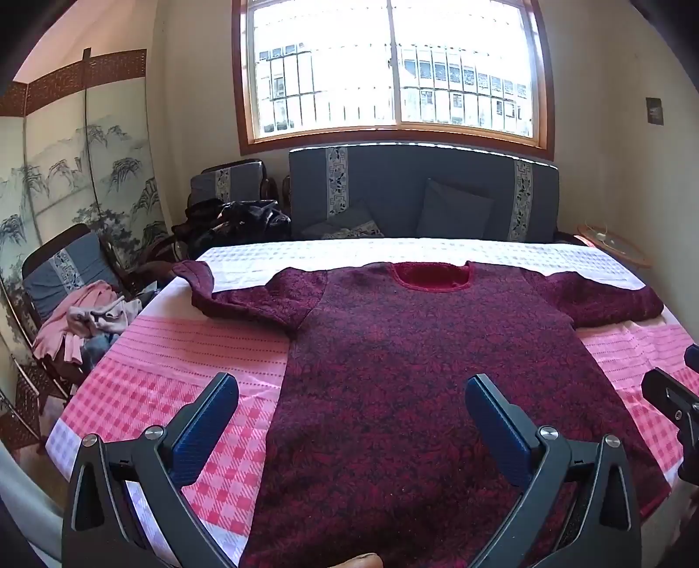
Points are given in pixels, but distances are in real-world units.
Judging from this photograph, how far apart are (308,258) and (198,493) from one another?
512mm

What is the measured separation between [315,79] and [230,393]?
1.938 meters

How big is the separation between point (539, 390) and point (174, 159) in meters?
2.267

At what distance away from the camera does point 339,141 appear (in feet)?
4.483

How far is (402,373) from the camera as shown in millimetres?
289

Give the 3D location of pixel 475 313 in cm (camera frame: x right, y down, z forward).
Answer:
(19.1, 2.8, 38.0)

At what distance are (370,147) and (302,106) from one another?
70.5 centimetres

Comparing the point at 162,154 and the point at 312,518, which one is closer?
the point at 312,518

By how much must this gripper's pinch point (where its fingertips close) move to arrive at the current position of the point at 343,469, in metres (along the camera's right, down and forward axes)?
(-0.006, 0.117, 0.068)

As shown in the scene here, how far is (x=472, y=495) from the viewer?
161mm

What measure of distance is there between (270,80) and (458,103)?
128.1 centimetres

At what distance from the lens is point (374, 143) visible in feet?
4.340

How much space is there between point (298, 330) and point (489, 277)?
1.186 ft

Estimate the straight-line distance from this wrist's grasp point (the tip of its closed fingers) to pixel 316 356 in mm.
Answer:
199

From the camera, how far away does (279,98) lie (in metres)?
1.435

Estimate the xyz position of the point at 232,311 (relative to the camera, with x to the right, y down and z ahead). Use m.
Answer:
(-0.175, 0.025, 0.371)

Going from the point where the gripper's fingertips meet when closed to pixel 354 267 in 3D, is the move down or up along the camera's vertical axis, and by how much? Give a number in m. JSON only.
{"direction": "up", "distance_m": 0.087}

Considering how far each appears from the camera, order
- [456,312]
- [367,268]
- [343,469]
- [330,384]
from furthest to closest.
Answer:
[367,268]
[456,312]
[330,384]
[343,469]

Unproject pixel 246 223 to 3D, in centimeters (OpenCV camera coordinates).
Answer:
(-42.9, -29.7, 102.6)

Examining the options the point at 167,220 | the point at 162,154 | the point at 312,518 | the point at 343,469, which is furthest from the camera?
the point at 167,220

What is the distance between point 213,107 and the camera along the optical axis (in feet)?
4.212

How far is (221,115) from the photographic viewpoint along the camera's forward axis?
4.321 ft

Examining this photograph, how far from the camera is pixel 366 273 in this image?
1.584 feet

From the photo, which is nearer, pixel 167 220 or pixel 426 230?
pixel 426 230

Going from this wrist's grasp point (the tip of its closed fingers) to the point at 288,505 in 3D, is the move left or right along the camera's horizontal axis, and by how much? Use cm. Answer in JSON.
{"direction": "left", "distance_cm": 5.2}

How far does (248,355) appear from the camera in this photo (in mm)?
348

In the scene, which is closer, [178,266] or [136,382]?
[136,382]
